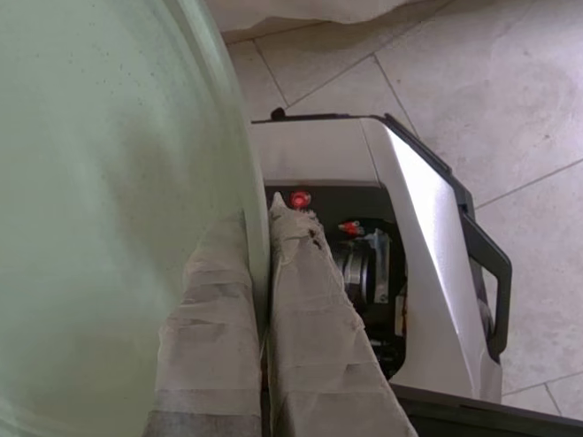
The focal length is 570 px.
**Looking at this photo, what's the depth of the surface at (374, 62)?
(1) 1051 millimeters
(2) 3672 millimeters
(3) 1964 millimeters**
1

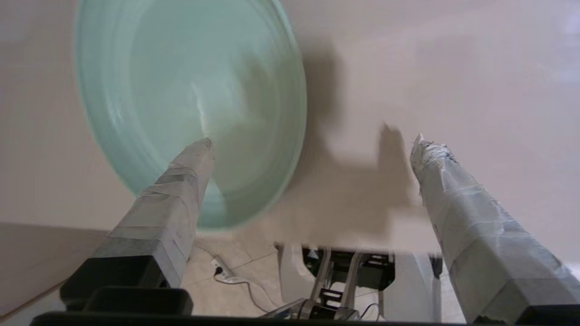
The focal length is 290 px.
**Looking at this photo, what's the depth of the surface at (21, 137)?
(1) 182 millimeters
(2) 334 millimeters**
2

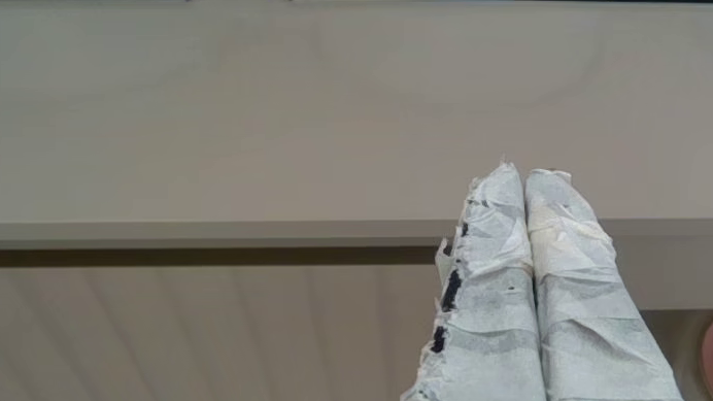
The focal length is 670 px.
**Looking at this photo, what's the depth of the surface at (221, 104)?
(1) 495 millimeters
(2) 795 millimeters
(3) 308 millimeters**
1

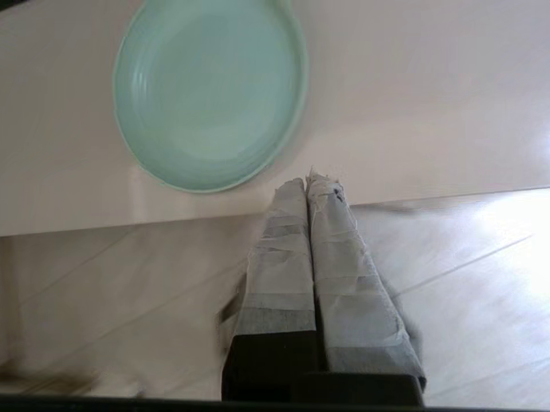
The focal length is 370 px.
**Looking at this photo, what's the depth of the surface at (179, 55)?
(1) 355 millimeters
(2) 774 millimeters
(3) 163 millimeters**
1

